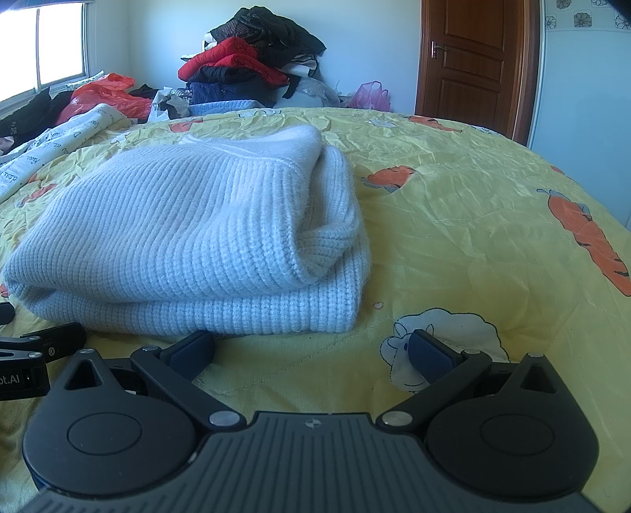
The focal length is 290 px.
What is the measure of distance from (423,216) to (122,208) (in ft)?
0.75

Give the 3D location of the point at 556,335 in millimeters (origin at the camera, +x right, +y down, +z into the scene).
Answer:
(153, 44, 133)

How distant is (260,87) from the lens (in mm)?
1519

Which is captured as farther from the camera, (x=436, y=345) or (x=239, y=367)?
(x=239, y=367)

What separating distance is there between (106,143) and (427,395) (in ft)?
2.35

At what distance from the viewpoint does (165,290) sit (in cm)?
12.4

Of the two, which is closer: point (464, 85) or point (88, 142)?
point (88, 142)

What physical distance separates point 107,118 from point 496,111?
2605 millimetres

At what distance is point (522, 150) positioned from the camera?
18.66 inches

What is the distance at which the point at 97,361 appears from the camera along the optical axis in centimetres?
6.8

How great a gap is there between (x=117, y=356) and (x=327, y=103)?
1.99 meters

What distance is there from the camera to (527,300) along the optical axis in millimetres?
157

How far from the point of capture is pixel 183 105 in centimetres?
83.3

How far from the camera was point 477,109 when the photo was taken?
6.186 feet

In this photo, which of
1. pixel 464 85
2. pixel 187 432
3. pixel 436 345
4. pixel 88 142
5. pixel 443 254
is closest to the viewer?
pixel 187 432

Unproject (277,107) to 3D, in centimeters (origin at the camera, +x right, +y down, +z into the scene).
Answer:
(-22.5, -101.2, 168.6)

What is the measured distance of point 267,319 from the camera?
0.444ft

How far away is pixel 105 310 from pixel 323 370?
0.404 ft

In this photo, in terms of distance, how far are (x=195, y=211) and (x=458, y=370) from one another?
13.6 cm

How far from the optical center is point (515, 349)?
5.08 inches

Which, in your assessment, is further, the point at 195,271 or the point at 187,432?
the point at 195,271

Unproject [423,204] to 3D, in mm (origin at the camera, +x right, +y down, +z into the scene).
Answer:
(104, -57, 257)

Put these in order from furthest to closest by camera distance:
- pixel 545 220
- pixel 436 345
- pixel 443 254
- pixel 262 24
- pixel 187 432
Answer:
1. pixel 262 24
2. pixel 545 220
3. pixel 443 254
4. pixel 436 345
5. pixel 187 432
